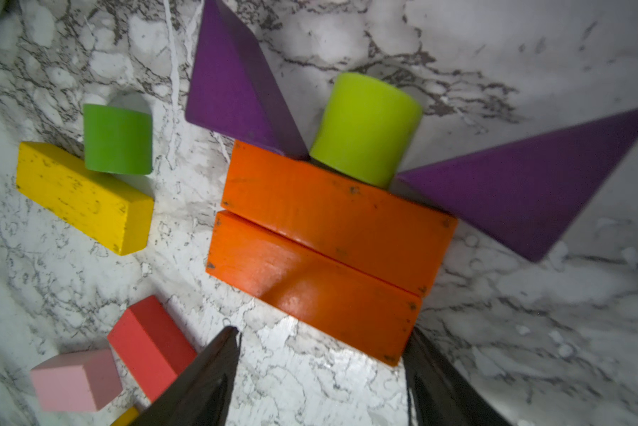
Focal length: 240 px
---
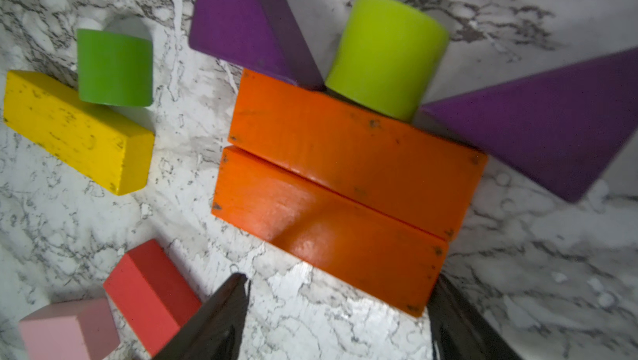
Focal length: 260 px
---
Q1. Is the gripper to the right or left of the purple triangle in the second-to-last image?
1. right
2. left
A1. 2

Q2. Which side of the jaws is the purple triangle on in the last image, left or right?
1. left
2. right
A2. 2

